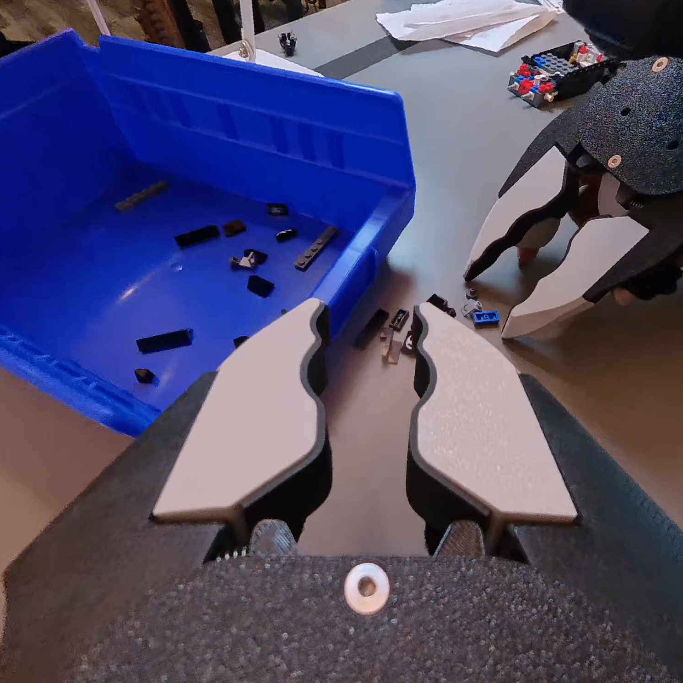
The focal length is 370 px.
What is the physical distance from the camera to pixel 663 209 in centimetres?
15.4

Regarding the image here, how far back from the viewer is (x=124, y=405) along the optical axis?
165 mm

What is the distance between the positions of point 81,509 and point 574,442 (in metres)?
0.091

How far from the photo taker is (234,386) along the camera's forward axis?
90 millimetres

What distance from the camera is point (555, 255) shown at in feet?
0.854

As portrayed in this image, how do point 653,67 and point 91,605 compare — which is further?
point 653,67

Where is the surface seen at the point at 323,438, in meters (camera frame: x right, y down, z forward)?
(-0.003, 0.019, 0.076)

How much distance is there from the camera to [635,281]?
17.3 centimetres

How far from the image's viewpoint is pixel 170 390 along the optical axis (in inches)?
9.34

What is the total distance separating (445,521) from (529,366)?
177 mm

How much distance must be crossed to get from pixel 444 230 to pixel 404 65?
290 mm

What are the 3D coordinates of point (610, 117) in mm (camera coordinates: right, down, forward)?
(133, -111, 169)

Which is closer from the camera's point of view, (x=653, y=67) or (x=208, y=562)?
(x=208, y=562)

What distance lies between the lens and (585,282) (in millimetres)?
179

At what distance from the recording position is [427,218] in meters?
0.296

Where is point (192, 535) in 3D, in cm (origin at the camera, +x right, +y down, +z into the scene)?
(-2.3, 3.0, 6.1)

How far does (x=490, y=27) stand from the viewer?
0.446 meters

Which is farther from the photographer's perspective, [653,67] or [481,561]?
[653,67]

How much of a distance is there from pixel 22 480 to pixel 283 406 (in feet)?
0.721

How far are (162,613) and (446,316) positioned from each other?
3.74 inches

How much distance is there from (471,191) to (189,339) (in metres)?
0.251
